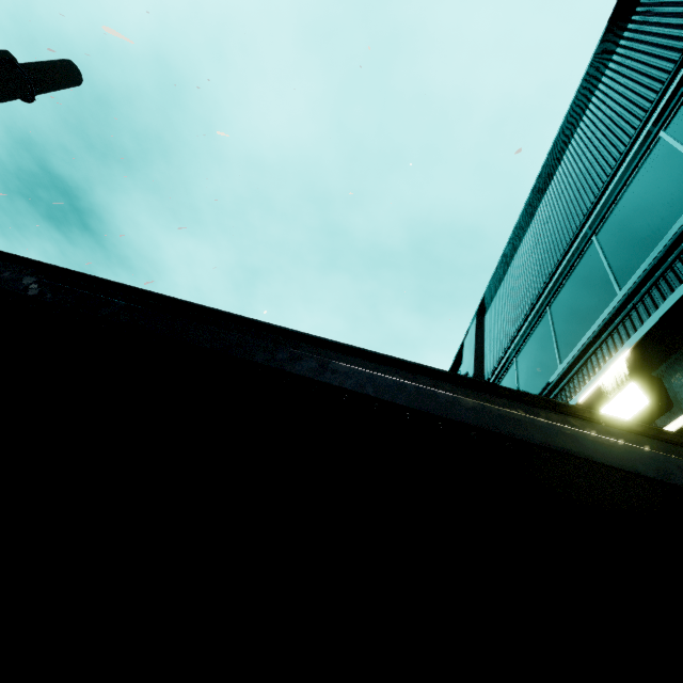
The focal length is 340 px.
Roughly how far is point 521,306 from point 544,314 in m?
0.84

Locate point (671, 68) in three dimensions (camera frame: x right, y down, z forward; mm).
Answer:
(3302, -2726, 3414)

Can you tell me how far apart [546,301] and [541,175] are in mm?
2704

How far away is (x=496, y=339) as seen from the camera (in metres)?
7.00

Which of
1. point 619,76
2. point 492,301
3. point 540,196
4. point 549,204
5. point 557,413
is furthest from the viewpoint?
point 492,301

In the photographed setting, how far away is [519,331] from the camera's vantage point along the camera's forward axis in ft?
19.0

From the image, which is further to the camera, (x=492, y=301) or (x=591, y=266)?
(x=492, y=301)

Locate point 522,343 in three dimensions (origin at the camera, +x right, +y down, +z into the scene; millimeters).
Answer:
(3023, 27, 5707)

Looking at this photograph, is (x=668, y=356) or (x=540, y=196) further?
(x=540, y=196)

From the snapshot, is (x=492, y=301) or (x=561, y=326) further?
(x=492, y=301)

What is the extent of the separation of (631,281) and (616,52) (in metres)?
4.17

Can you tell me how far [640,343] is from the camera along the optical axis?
247 centimetres

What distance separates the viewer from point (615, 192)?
3.97 meters

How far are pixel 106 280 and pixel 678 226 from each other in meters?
3.98

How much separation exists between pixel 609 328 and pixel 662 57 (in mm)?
3053

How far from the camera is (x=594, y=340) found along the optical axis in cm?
347

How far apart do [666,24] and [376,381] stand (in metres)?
5.60

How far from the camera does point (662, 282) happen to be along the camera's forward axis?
2752 mm

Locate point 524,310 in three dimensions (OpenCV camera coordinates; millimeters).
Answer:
(3117, -536, 5816)

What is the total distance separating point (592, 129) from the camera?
196 inches

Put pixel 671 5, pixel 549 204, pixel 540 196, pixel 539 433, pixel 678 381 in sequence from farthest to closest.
pixel 540 196 > pixel 549 204 > pixel 671 5 > pixel 678 381 > pixel 539 433

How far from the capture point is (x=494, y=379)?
21.3 ft

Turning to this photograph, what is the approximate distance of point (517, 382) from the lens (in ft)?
18.2
